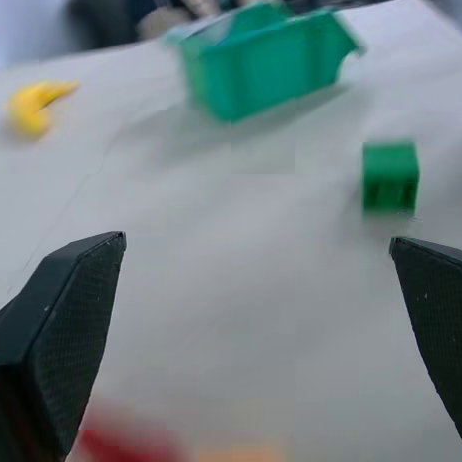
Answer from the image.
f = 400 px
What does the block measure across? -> 1.3 in
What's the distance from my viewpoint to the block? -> 9.4 in
